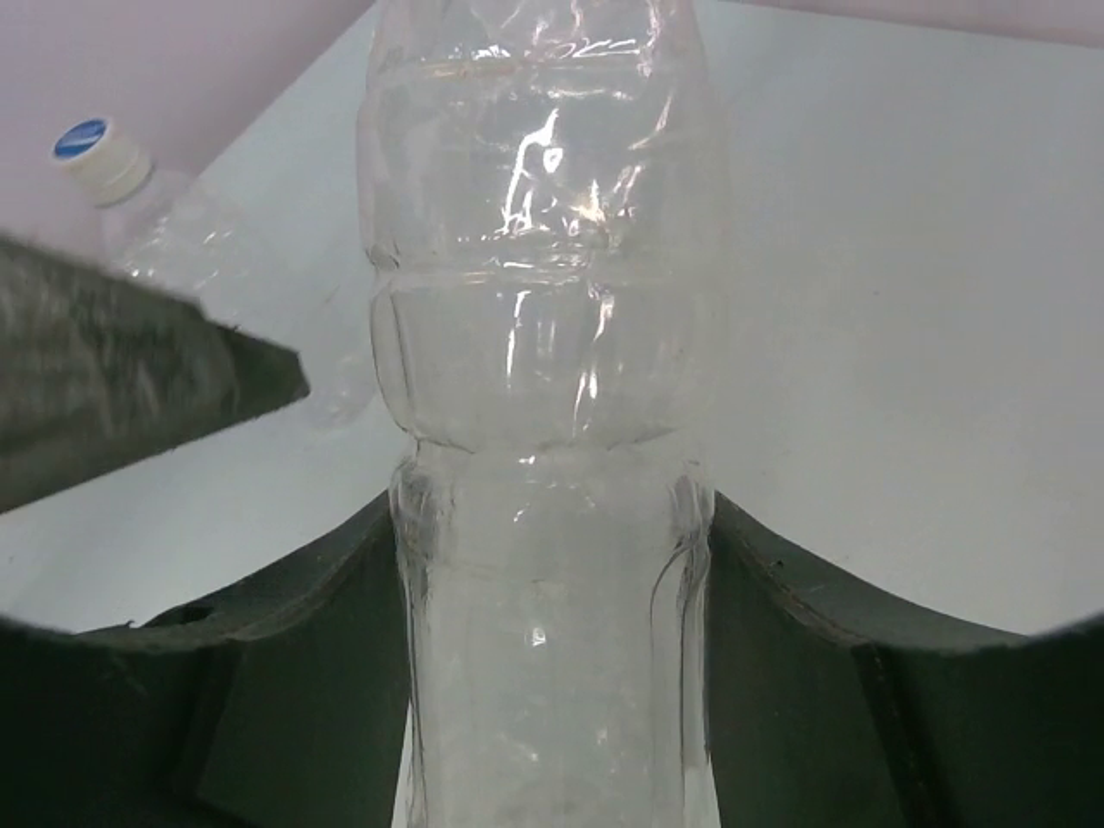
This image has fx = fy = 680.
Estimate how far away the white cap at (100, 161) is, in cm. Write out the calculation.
Actual span ≈ 2.7 cm
Edge pixels: (78, 182), (127, 136)
Apparent span = √((127 - 78)² + (182 - 136)²) = 67 px
Distance = focal length × actual span / apparent span = 680 × 2.7 / 67 = 27.4 cm
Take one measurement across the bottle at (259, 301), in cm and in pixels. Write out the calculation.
Actual span ≈ 21.6 cm
Edge pixels: (58, 138), (373, 394)
Apparent span = √((373 - 58)² + (394 - 138)²) = 406 px
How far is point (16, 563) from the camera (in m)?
0.45
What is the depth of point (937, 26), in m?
0.47
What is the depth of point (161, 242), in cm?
30.9
